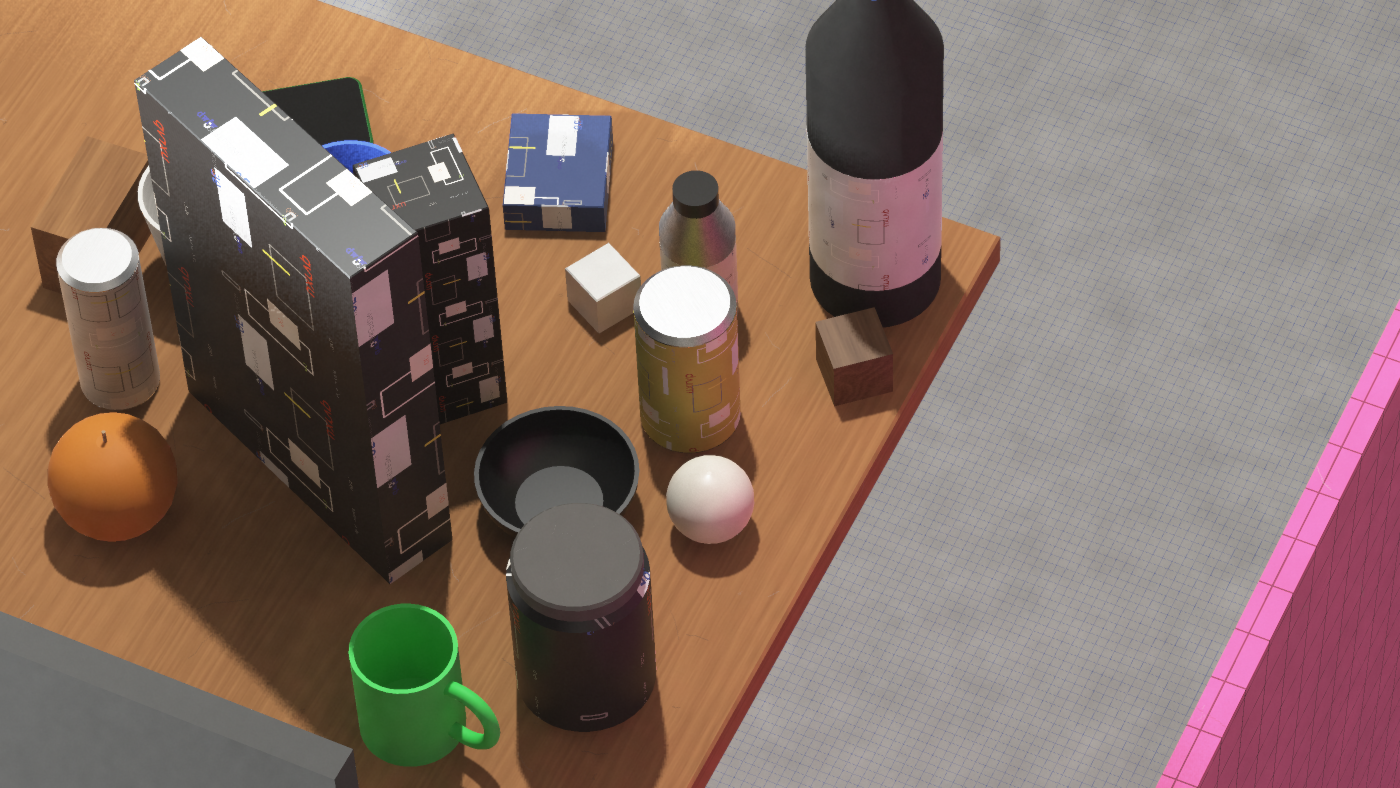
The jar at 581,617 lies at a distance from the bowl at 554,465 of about 0.24 m.
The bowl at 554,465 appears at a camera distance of 3.43 m.
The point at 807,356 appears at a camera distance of 3.48 m.
